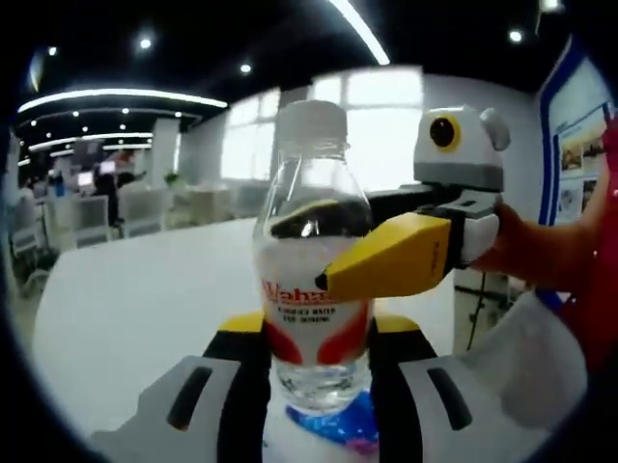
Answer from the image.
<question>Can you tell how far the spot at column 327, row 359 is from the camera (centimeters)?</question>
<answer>Around 7.9 cm.</answer>
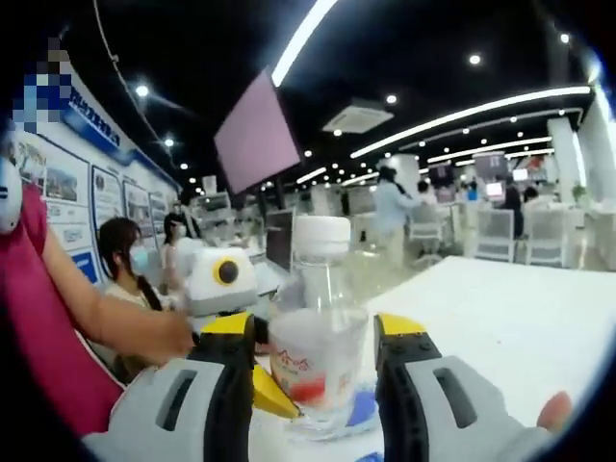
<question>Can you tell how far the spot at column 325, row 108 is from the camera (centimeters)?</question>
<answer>Around 309.9 cm.</answer>
